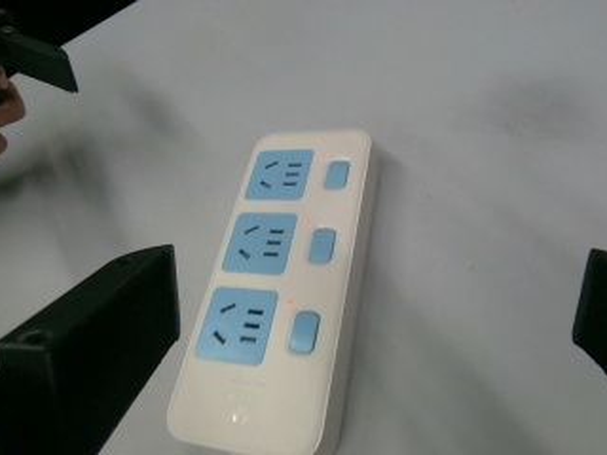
Pixel <509, 224> appears at a camera distance of 0.20 meters.
Between pixel <393, 194> and pixel <116, 400>, the nearer to the camera turns out to be pixel <116, 400>.
Along the camera's viewing axis, pixel <509, 353> is 0.17 meters out.
From the viewpoint of this photo, pixel <18, 78> is 0.46 meters away.
